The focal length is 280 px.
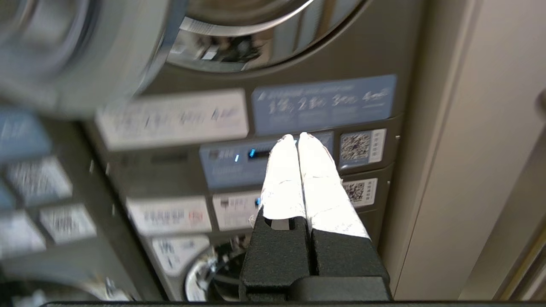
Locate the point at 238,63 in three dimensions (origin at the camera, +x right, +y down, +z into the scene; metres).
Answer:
(-0.064, -0.155, 0.481)

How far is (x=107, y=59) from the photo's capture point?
28.7cm

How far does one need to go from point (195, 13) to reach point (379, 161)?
489 millimetres

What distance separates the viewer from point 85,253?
2.390 feet

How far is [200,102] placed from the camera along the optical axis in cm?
51.4

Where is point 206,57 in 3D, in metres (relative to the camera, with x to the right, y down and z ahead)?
(-0.115, -0.161, 0.466)

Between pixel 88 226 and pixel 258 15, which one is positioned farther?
pixel 88 226

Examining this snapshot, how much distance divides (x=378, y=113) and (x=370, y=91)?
0.057 metres

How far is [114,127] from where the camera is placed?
1.746ft

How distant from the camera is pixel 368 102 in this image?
1.831 ft

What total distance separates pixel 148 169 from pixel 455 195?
747 mm

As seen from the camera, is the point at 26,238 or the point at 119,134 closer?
the point at 119,134

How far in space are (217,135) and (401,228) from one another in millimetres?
596

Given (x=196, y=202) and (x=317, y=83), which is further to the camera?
(x=196, y=202)

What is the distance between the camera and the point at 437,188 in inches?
27.35

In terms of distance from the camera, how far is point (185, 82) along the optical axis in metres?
0.491

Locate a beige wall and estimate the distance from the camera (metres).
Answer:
(469, 149), 0.637 metres

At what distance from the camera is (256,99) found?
20.53 inches
